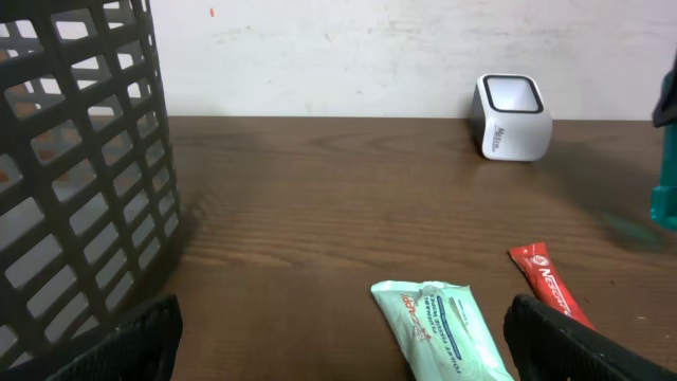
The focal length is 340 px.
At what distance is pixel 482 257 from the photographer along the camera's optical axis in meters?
0.329

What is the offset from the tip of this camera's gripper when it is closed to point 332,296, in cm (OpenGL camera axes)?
(-0.7, -5.6, -19.5)

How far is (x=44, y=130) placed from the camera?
0.154 m

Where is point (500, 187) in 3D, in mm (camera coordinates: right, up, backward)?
(197, 4, -426)

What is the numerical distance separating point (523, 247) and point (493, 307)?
7.9 cm

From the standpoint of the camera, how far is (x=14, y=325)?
15.6 cm

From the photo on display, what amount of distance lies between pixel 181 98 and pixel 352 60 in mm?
301

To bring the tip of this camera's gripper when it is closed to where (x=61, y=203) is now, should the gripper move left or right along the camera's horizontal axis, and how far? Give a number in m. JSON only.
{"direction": "left", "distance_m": 0.139}

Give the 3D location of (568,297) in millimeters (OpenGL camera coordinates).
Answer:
(180, -85, -270)

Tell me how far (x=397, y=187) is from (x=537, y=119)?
0.214m

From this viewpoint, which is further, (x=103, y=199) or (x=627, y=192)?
(x=627, y=192)

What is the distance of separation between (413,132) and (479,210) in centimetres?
20.5

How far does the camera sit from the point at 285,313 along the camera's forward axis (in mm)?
276

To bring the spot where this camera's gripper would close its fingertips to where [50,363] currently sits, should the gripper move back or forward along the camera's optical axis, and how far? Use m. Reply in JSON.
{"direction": "back", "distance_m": 0.036}

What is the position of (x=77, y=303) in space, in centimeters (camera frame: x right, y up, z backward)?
(-15.4, -6.5, -19.8)

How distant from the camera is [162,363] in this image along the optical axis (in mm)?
90

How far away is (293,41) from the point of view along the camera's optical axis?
0.536m

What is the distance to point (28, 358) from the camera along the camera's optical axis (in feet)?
0.548

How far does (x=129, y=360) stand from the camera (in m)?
0.077

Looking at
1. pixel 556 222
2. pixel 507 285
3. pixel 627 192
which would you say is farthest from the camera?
pixel 627 192

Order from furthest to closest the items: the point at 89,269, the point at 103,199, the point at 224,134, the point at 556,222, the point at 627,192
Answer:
the point at 224,134 > the point at 627,192 > the point at 556,222 > the point at 103,199 > the point at 89,269

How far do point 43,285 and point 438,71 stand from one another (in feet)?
1.805

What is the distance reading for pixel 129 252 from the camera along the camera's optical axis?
23.3 cm

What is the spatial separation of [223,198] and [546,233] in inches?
14.07

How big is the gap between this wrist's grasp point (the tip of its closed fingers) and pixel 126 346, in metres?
0.051

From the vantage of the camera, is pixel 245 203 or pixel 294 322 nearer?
pixel 294 322

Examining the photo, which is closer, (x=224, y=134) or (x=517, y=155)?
(x=517, y=155)
